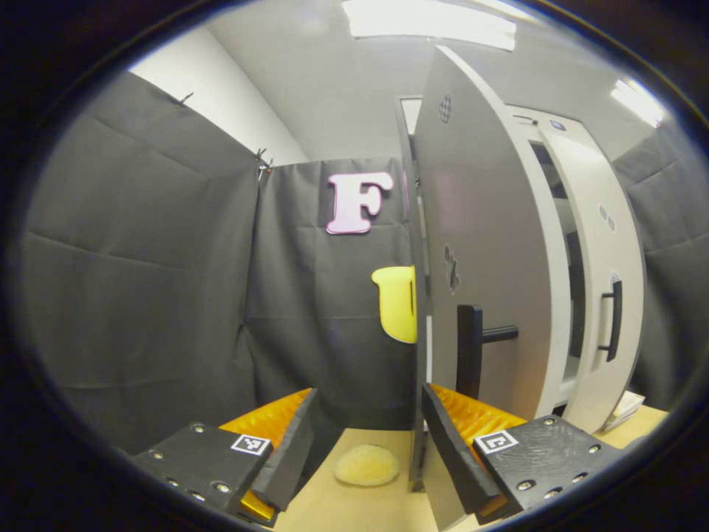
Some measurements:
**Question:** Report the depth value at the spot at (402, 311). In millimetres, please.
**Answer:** 777 millimetres

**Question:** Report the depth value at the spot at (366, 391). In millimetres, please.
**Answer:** 754 millimetres

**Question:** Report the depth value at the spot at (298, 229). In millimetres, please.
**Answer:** 972 millimetres

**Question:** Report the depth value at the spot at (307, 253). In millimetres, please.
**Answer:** 928 millimetres

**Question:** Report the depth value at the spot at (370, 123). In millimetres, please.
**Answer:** 2343 millimetres

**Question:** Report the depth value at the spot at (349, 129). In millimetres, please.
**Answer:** 2483 millimetres

